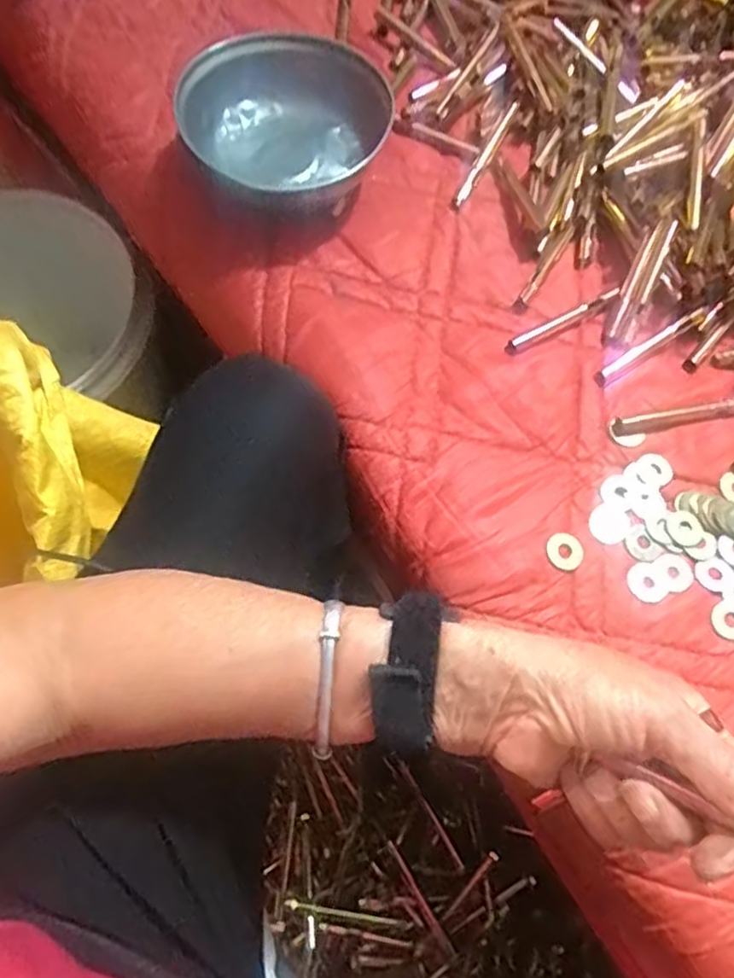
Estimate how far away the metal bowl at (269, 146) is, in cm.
47.4
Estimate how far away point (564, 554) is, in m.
0.393
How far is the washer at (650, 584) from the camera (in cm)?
39.0
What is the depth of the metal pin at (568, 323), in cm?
45.2
